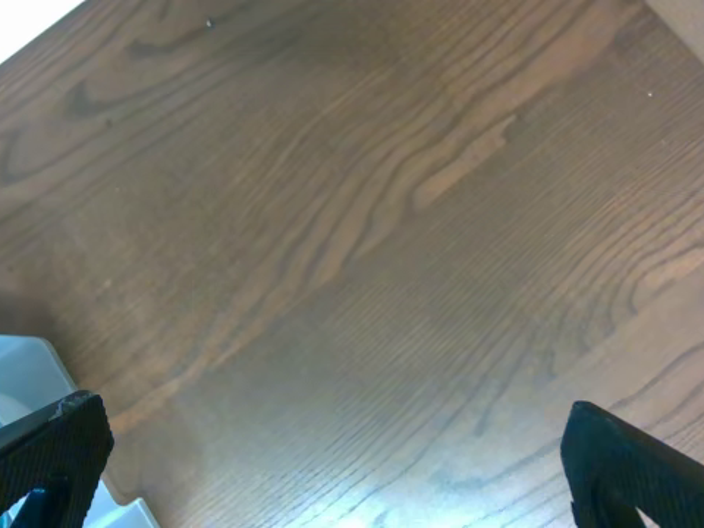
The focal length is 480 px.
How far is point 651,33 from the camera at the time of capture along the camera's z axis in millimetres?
426

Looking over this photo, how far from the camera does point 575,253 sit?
0.41m

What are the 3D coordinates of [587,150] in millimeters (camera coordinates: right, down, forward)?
(202, -98, 418)

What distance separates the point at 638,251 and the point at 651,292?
0.04 meters

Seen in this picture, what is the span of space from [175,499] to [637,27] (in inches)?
22.67

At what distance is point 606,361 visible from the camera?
0.41 metres

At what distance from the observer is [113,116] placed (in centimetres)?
42.8

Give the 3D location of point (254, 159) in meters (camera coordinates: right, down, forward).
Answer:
(-0.088, -0.094, 0.423)

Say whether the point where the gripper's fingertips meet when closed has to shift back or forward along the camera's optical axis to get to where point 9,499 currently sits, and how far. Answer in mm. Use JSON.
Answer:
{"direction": "back", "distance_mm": 27}

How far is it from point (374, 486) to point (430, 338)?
0.13m

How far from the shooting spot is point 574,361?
0.41m

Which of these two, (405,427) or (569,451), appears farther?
(405,427)

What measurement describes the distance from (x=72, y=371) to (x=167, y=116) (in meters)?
0.25

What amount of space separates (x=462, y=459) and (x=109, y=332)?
325 millimetres

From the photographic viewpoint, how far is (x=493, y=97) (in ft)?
1.39

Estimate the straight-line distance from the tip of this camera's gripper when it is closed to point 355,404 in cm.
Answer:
32.1

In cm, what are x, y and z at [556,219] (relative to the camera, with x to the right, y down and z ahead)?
(17.4, -3.8, 41.4)

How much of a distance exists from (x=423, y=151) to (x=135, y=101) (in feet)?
0.88

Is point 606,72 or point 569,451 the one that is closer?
point 569,451

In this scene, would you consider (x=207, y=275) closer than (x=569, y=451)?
No

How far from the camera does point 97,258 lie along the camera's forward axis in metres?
0.42

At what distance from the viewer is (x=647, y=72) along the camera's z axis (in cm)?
42.3

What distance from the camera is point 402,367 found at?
40.6cm

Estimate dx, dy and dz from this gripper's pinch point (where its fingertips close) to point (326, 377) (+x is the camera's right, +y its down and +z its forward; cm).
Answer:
(-1.8, 6.3, 31.2)

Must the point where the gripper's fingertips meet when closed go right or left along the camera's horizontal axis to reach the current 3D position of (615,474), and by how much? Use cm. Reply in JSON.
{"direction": "right", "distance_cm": 4.8}
